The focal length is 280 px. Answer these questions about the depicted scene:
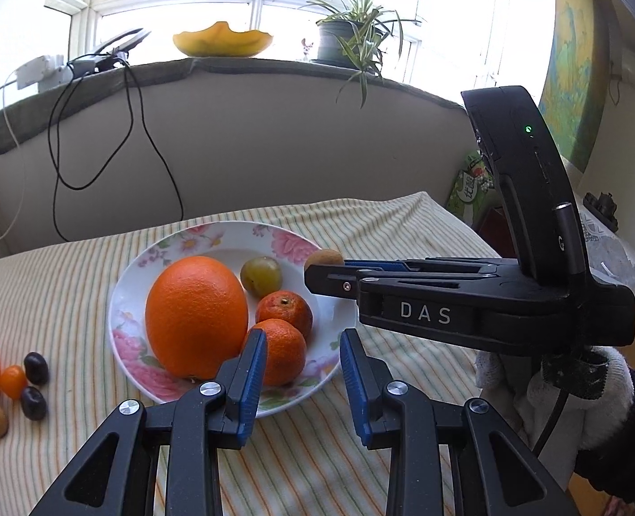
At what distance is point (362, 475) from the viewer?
12.2 cm

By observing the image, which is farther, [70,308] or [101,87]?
[101,87]

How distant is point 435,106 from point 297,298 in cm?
62.3

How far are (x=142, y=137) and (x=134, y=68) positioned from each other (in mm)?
123

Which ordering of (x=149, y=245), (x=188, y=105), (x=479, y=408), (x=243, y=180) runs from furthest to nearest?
1. (x=243, y=180)
2. (x=188, y=105)
3. (x=149, y=245)
4. (x=479, y=408)

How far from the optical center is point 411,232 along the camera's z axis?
34.1 cm

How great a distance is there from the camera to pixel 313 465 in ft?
0.412

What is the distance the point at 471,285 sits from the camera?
87 millimetres

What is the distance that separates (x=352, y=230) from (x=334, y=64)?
14.87 inches

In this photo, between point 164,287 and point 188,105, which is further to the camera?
point 188,105

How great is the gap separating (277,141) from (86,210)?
37.9 cm

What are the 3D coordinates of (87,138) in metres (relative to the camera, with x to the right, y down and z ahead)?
(-0.363, -0.197, 0.293)

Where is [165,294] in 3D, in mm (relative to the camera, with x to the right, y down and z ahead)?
(-81, 19, 130)

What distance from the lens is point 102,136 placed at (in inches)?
12.11

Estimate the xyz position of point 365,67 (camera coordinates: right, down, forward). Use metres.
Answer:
(0.079, -0.301, 0.355)

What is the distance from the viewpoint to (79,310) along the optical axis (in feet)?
0.556

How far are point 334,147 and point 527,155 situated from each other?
49.5 cm

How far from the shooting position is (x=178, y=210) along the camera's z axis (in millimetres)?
465

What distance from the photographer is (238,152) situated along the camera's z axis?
451 mm

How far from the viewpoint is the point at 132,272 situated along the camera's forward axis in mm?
179

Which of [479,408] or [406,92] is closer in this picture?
[479,408]

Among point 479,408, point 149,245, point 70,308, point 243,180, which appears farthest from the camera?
point 243,180

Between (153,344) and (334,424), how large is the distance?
118 mm
